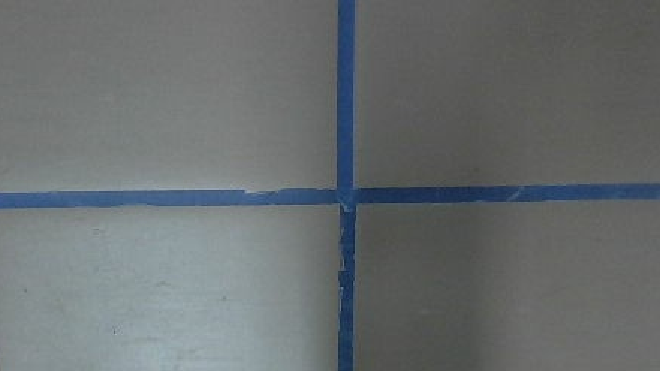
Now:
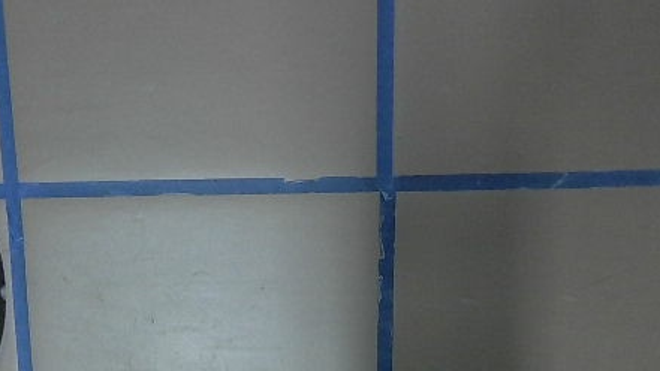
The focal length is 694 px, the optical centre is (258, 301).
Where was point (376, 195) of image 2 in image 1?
[336, 207]
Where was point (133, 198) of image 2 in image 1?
[94, 209]
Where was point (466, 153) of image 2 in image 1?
[424, 166]
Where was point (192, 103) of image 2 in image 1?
[152, 115]
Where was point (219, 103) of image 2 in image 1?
[179, 115]
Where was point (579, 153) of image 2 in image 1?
[535, 167]
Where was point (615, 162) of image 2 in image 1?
[569, 176]
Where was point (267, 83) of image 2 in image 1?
[227, 95]
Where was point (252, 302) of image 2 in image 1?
[214, 313]
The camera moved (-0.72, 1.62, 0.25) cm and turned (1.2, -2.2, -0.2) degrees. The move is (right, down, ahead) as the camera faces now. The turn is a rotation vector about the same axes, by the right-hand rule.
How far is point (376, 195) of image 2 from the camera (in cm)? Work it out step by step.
Same point in image 1: (336, 207)
Lens distortion: small
Corrected for the turn = (336, 207) rotated by (-1.2, 2.2, 0.2) degrees = (363, 222)
Disparity in y = 222 - 195 = 27 px
Pixels from centre = 222 - 301 = -79 px
Depth = (focal length * move down - pixels from centre * move ahead) / disparity = (694 * 1.62 - (-79) * 0.25) / 27 = (1124.28 - (-19.75)) / 27 = 1144.03 / 27 = 42.4 cm
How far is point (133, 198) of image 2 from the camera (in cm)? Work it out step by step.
Same point in image 1: (94, 209)
Lens distortion: small
Corrected for the turn = (94, 209) rotated by (-1.2, 2.2, 0.2) degrees = (123, 224)
Disparity in y = 224 - 198 = 26 px
Pixels from centre = 224 - 301 = -77 px
Depth = (focal length * move down - pixels from centre * move ahead) / disparity = (694 * 1.62 - (-77) * 0.25) / 26 = (1124.28 - (-19.25)) / 26 = 1143.53 / 26 = 44.0 cm
